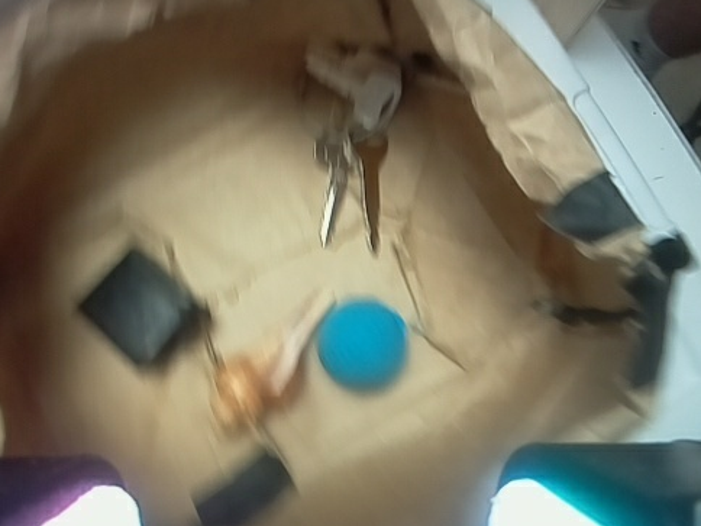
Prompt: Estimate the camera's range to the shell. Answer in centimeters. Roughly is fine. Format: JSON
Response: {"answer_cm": 23}

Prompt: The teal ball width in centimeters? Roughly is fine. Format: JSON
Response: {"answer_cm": 4}

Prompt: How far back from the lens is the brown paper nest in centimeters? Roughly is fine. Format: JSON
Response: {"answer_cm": 19}

